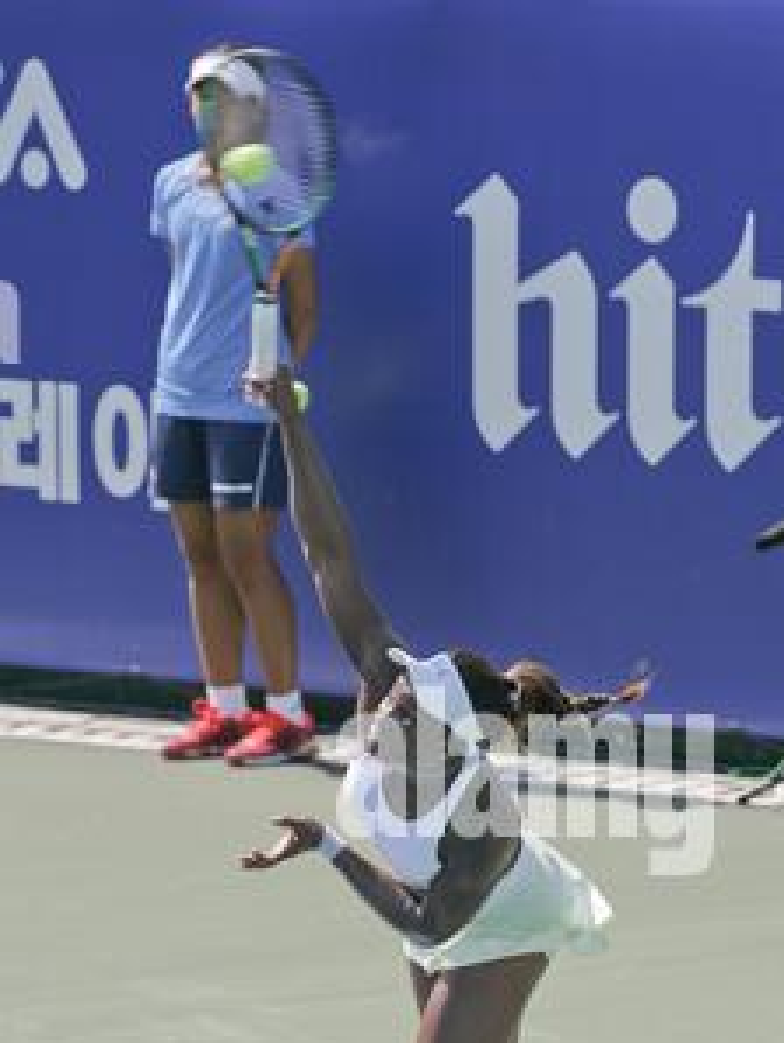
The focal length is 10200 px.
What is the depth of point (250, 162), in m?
24.461
